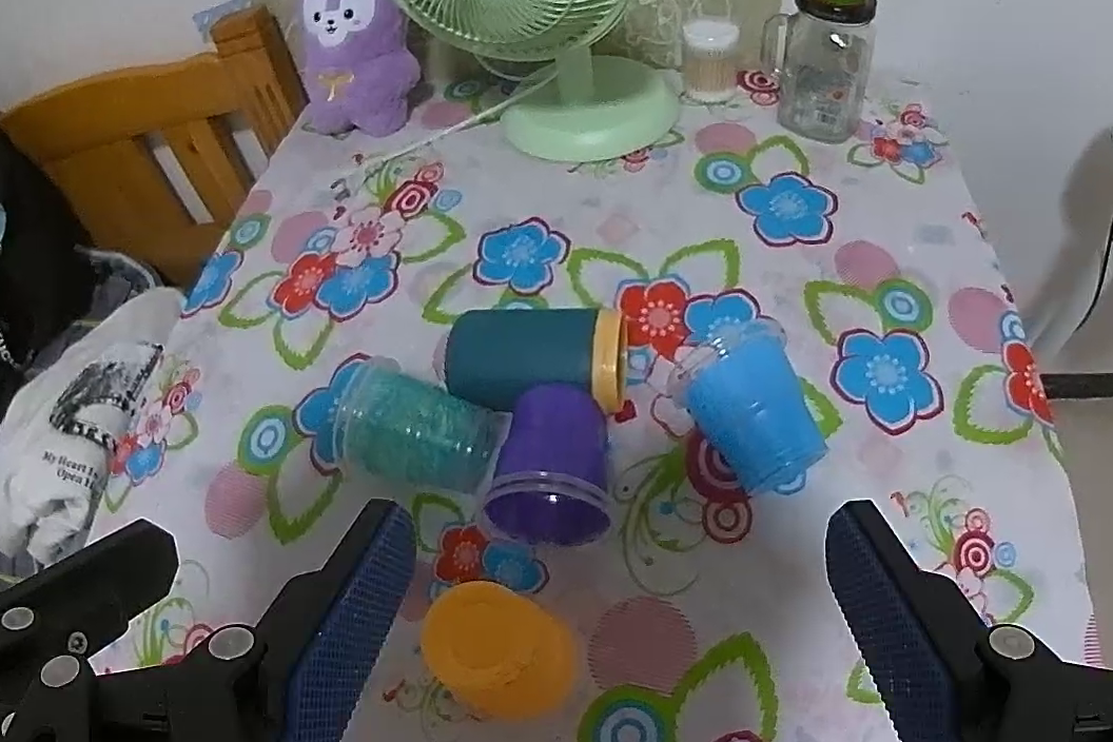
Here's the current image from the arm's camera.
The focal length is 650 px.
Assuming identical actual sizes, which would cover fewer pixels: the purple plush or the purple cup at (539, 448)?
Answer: the purple plush
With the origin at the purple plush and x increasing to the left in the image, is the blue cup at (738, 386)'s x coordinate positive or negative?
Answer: negative
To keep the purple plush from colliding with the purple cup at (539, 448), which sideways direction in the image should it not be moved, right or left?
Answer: right
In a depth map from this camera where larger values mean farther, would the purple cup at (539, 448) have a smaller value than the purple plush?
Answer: yes
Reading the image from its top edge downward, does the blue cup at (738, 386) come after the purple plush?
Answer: yes
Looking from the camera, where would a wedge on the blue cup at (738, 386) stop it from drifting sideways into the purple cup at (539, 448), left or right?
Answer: left
